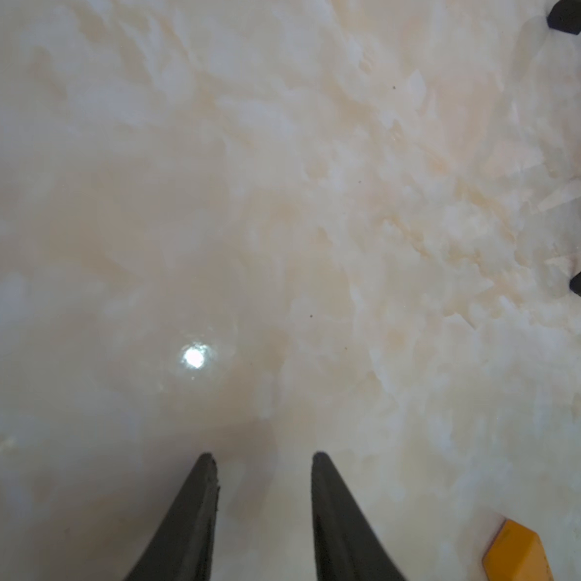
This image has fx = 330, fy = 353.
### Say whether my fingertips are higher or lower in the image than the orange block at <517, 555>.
higher

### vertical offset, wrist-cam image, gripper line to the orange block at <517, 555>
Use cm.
down: 8.8

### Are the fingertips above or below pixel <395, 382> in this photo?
below

